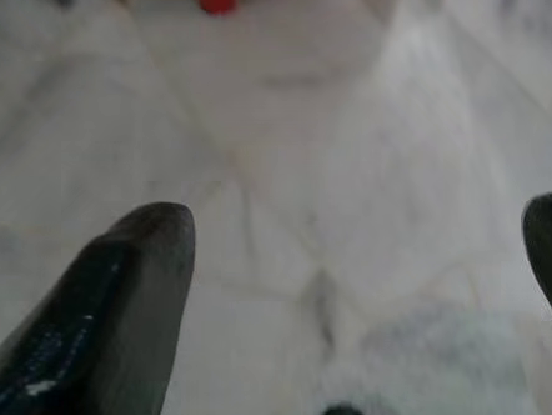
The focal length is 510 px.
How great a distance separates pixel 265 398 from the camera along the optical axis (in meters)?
0.646

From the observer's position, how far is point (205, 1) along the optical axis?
815 millimetres

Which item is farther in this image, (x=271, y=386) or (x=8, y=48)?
(x=8, y=48)

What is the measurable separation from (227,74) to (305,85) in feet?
0.432

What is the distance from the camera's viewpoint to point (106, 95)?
858 mm

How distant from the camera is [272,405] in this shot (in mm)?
641

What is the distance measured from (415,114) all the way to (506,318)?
29.7cm

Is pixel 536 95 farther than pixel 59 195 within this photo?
No

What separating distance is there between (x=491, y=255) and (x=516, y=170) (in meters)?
0.118

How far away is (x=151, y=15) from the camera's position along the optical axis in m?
0.868

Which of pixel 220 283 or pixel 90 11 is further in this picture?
pixel 90 11

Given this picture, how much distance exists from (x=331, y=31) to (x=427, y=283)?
41.9 centimetres

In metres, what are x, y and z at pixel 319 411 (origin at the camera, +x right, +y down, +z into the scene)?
(0.054, 0.251, 0.627)

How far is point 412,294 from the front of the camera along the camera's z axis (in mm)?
644

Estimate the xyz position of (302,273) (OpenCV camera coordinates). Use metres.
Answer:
(0.037, 0.089, 0.687)

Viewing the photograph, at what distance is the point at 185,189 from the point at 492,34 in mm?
507

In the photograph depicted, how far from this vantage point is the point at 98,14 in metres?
0.885

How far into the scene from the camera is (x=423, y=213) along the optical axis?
66.4cm

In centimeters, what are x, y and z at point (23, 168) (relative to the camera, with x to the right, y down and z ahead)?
(-41.9, -6.5, 86.5)

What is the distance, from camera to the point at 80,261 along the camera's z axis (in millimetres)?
69

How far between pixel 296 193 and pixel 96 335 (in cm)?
67.3
